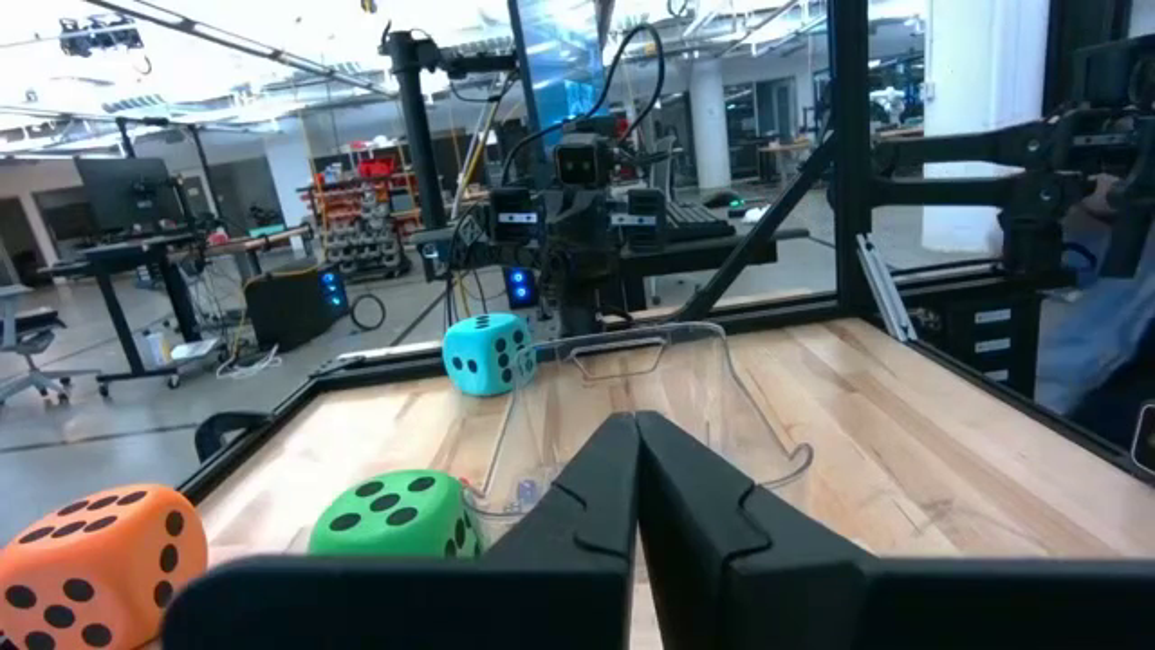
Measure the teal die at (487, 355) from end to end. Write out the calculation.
Physical span ≈ 11.4 cm
Endpoints: (443, 365), (534, 345)
Span in the image = √((534 − 443)² + (365 − 345)²) = 93 px
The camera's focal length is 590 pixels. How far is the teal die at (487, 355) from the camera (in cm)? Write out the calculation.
Distance from the camera = focal length × physical span / span in the image = 590 × 11.4 / 93 = 72.3 cm
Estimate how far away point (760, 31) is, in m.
4.580
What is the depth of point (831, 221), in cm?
82.6
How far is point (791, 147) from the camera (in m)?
4.661
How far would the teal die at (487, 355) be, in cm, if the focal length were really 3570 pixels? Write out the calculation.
Distance from the camera = focal length × physical span / span in the image = 3570 × 11.4 / 93 = 437.6 cm
